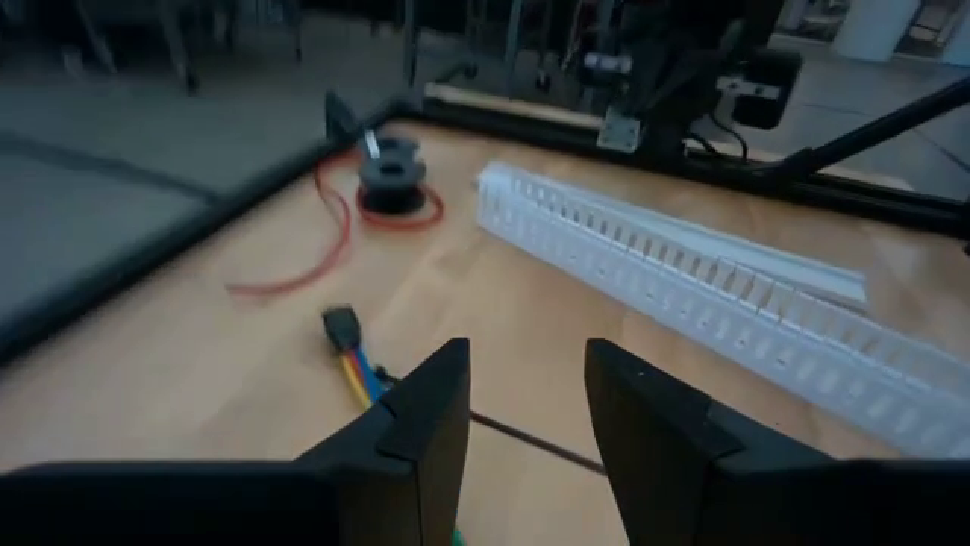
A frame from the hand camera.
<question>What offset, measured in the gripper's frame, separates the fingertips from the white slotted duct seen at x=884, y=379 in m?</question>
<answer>Right: 0.229 meters, then down: 0.103 meters, then forward: 0.160 meters</answer>
